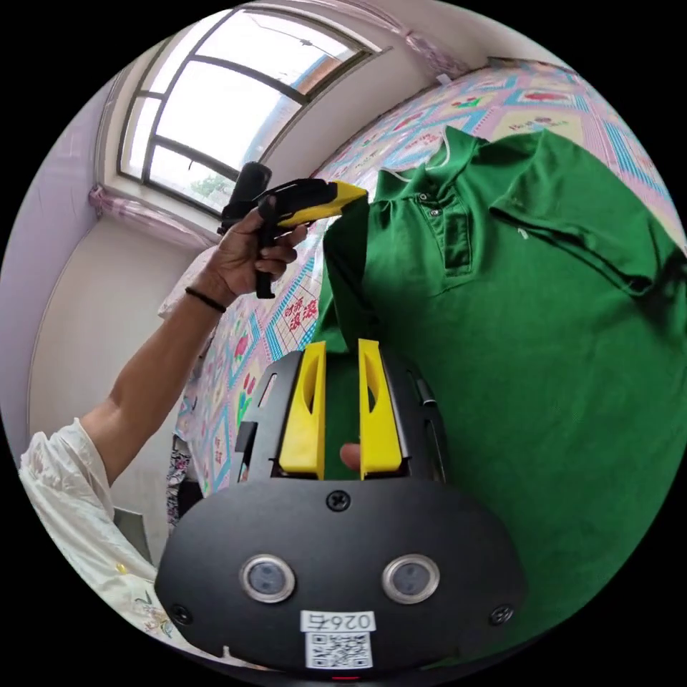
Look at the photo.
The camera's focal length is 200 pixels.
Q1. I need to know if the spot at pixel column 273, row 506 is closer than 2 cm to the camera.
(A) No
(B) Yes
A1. A

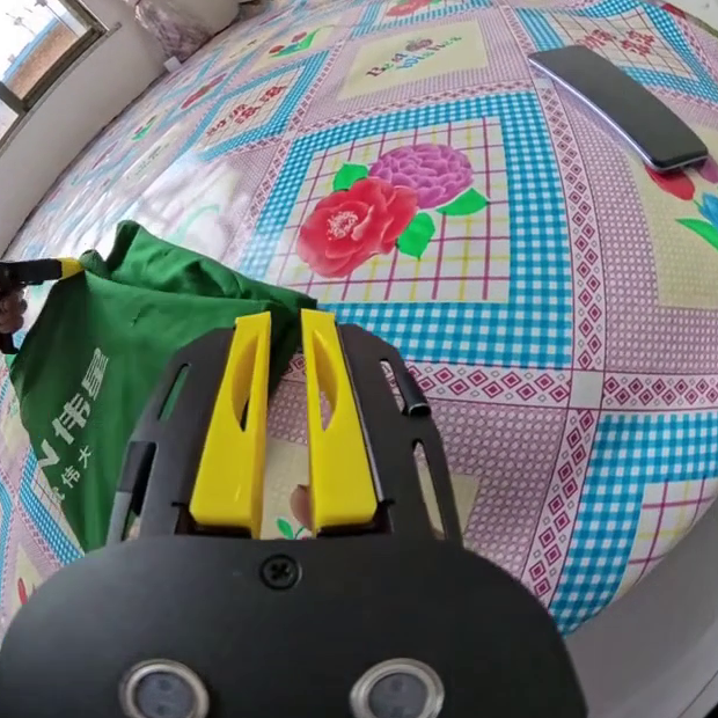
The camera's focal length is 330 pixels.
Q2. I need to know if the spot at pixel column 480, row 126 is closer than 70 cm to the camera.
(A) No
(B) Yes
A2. B

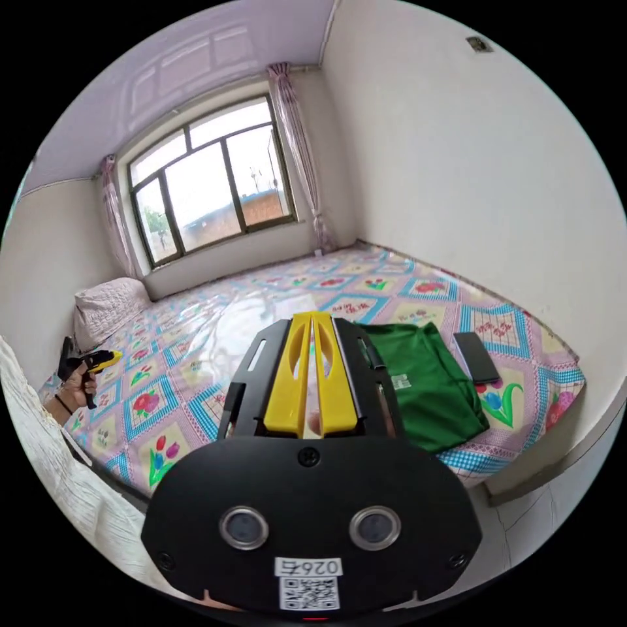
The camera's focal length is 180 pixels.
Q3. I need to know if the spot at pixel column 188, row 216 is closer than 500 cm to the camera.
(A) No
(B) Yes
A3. B

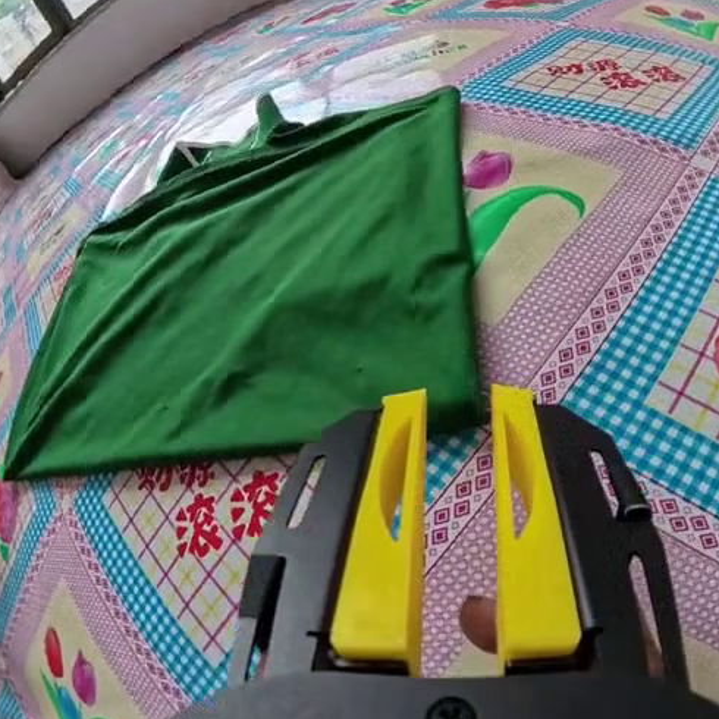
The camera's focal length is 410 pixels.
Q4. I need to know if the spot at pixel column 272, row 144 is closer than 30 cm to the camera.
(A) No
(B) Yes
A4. A

